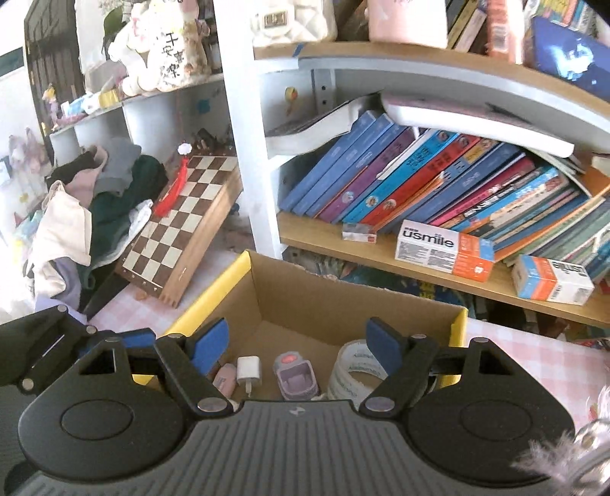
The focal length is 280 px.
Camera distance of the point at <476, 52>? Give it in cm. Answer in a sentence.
The camera sees the point at <476, 52> at a depth of 22.5 cm.
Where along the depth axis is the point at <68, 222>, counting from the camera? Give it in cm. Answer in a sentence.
Looking through the camera, the point at <68, 222> is about 37.5 cm away.
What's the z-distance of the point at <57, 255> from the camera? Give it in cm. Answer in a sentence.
From the look of it, the point at <57, 255> is 33.6 cm from the camera.
